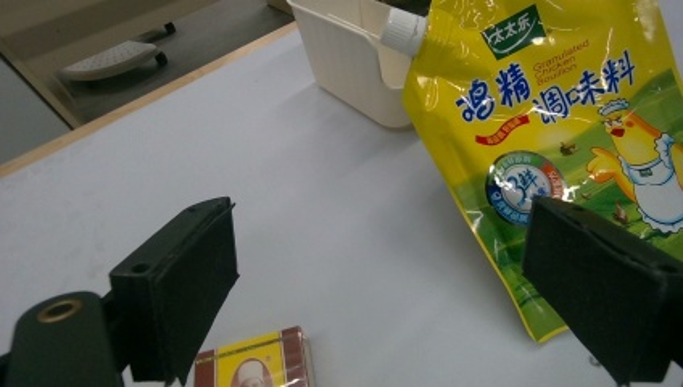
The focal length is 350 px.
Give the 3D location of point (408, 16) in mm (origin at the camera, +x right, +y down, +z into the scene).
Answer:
(36, -93, 184)

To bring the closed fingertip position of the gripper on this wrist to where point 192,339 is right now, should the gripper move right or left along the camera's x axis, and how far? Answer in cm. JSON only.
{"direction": "left", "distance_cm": 4.2}

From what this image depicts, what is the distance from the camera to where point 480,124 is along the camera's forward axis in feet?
0.629

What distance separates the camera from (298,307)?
221 millimetres

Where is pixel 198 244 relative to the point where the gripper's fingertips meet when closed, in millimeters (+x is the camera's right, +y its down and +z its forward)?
(-41, 4, -37)

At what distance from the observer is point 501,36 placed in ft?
0.631

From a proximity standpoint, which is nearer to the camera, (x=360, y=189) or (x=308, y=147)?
(x=360, y=189)

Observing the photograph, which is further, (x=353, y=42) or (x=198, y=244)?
(x=353, y=42)

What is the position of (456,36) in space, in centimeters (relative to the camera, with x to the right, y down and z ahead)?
(6.3, -8.5, 18.9)

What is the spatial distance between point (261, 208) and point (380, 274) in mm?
108

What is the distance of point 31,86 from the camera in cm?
107.6

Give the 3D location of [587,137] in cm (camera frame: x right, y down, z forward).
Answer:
(13.6, -3.0, 19.0)

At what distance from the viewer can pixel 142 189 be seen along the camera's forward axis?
1.005 feet

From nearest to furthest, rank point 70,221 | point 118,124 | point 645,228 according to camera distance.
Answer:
point 645,228 < point 70,221 < point 118,124

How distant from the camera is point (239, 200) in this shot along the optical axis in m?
0.284

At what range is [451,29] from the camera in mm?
188

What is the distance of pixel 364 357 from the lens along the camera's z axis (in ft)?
0.648

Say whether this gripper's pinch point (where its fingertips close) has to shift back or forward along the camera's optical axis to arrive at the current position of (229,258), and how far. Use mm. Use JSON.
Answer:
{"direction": "back", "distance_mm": 23}

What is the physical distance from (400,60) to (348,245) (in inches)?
6.54

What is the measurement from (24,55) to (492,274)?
4.614 feet

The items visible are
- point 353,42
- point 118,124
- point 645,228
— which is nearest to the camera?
point 645,228

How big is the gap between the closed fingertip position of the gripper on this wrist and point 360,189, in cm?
16.4

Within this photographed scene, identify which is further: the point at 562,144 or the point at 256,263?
the point at 256,263

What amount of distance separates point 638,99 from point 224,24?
6.620ft

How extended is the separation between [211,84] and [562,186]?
36.4 cm

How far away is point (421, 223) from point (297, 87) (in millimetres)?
212

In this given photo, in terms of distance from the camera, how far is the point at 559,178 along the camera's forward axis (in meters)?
0.186
